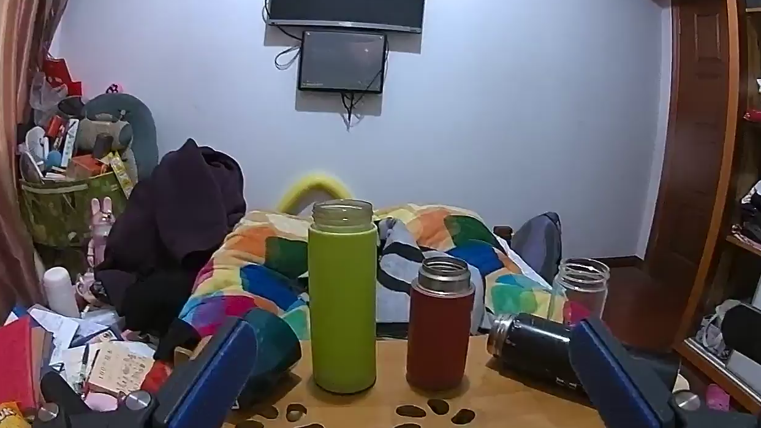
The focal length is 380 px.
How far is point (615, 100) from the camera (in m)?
2.046
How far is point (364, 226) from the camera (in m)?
0.314
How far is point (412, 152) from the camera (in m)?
1.876
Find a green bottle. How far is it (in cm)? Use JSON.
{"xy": [344, 238], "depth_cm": 30.3}
